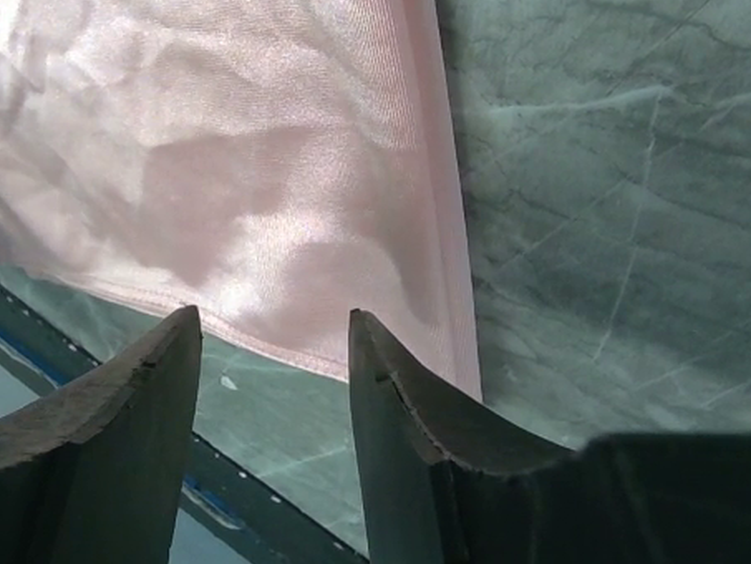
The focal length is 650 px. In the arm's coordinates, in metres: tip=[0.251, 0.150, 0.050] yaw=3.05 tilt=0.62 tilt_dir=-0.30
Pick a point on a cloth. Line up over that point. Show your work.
Cloth: pixel (166, 57)
Going straight down, the gripper lands at: (358, 234)
Offset right in the picture ≈ -0.061 m
Offset up in the picture ≈ 0.034 m
Picture right, in the arm's axes = (cos(yaw), sin(yaw)) = (cos(3.05), sin(3.05)) = (-0.996, 0.091)
Picture up, in the arm's axes = (-sin(yaw), cos(yaw)) = (-0.091, -0.996)
Move = offset right · picture right + offset up · picture up = -0.061 · (-0.996, 0.091) + 0.034 · (-0.091, -0.996) = (0.058, -0.039) m
Goal = tip + move = (0.251, 0.150) + (0.058, -0.039) = (0.309, 0.111) m
Length of the move = √(0.058² + (-0.039)²) = 0.070 m
Lined up already (within 0.02 m)? 0.070 ≥ 0.02, so no
